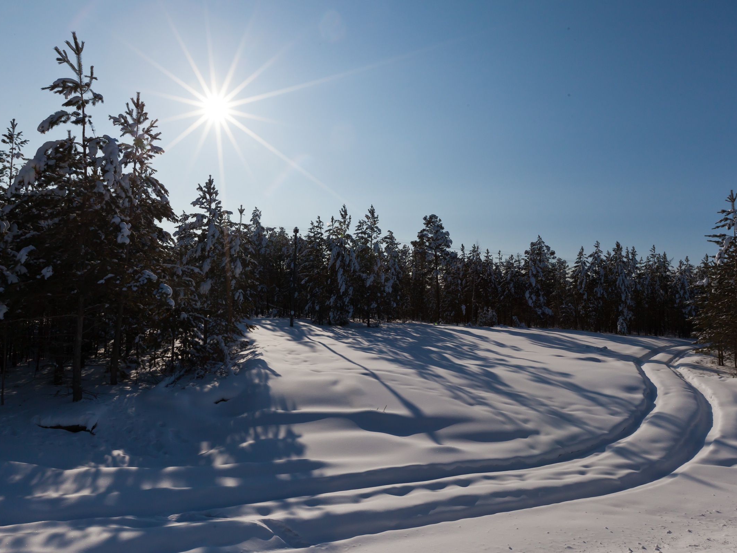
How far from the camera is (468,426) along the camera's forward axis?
36.4ft

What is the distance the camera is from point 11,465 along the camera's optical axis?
348 inches

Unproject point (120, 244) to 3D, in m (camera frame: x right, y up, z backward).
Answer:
(-8.02, 1.04, -13.85)

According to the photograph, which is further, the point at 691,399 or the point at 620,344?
the point at 620,344

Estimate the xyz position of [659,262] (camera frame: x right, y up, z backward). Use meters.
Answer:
(50.59, 2.34, -68.26)

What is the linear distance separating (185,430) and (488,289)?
146 feet

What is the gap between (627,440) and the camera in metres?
10.5

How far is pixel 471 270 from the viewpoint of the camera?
51.9m

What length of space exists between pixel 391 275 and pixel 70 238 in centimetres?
3229

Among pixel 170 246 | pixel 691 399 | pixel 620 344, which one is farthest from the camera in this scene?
pixel 620 344

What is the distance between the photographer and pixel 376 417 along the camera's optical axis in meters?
11.7

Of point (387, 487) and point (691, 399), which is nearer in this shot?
point (387, 487)

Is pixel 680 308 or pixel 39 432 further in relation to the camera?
pixel 680 308

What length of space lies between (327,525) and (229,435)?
5621mm

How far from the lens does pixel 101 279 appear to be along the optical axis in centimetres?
1303

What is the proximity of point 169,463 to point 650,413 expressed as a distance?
47.1ft

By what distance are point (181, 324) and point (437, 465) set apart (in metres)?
11.0

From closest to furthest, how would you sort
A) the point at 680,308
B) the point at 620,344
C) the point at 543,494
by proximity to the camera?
the point at 543,494 < the point at 620,344 < the point at 680,308

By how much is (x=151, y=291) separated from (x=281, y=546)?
10161mm

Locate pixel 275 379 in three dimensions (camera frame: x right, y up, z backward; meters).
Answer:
(-3.31, -3.69, -14.96)

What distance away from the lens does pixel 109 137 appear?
42.0 ft

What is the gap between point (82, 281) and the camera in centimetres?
1303

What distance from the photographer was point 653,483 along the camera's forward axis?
8112 mm
